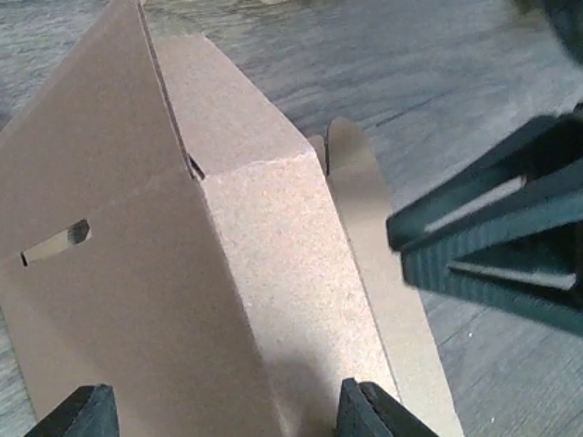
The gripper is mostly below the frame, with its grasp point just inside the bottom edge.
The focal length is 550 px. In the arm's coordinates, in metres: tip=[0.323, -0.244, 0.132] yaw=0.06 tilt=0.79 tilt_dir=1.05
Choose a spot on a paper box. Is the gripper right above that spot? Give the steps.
Paper box: pixel (164, 238)
Going straight down, the gripper lands at: (211, 413)
Gap right in the picture ≈ -0.008 m
Gap up in the picture ≈ 0.032 m
Picture right, in the arm's axes = (cos(yaw), sin(yaw)) = (cos(0.06), sin(0.06)) = (0.998, 0.060)
Picture up, in the arm's axes = (-sin(yaw), cos(yaw)) = (-0.060, 0.998)
Move = gap right * picture right + gap up * picture up = -0.008 * (0.998, 0.060) + 0.032 * (-0.060, 0.998) = (-0.010, 0.031) m
Goal = tip + move = (0.323, -0.244) + (-0.010, 0.031) = (0.313, -0.213) m
Distance to move = sqrt((-0.010)^2 + 0.031^2) = 0.033 m
Lined up (within 0.02 m)? 0.033 >= 0.02, so no
